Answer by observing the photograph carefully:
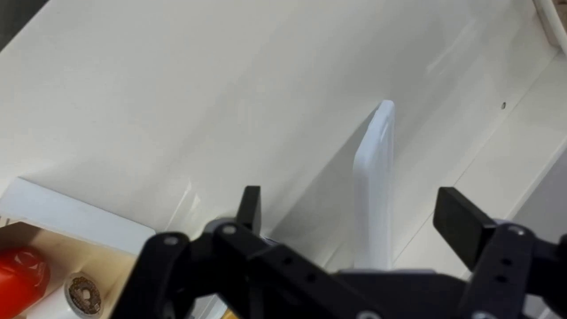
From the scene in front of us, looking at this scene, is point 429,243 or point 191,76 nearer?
point 191,76

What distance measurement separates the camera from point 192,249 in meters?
0.111

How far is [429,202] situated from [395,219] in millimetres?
79

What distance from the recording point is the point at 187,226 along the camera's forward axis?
366 mm

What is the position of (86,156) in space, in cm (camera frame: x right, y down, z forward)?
(-18.1, -0.4, 29.6)

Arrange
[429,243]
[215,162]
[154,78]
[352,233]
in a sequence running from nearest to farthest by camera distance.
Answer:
1. [154,78]
2. [215,162]
3. [352,233]
4. [429,243]

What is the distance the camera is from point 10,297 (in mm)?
269

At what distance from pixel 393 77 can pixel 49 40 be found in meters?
0.379

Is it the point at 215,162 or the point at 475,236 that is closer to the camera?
the point at 475,236

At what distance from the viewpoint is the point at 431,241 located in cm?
56.1

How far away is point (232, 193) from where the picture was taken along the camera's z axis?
0.379 meters

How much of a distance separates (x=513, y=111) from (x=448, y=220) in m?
0.588

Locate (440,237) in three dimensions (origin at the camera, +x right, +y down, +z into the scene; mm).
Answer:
(263, 131, 554)

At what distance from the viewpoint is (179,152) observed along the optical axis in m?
0.334

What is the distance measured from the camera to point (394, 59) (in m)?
0.431

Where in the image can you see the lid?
[374,186]

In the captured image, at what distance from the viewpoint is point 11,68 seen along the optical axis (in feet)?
0.828

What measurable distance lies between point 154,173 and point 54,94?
10.8 centimetres
